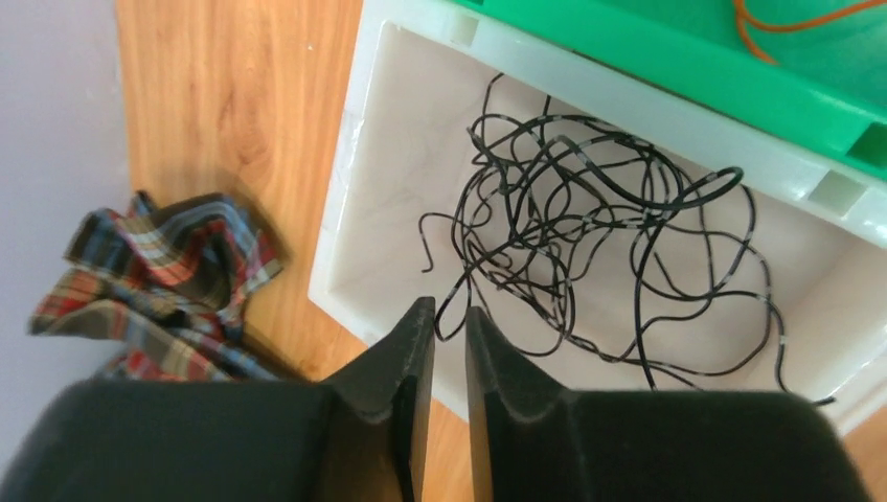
### Is the white bin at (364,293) located on the left relative to the gripper in this image?
yes

### Tell me which way, left or right, the TCP should go for the plaid cloth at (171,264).
left

### From the tips of the fingers, how far forward along the approach axis is the white bin? [centimeters]
2.3 cm

### How far should I advance the hand so its fingertips are level with the plaid cloth? [centimeters]
10.6 cm

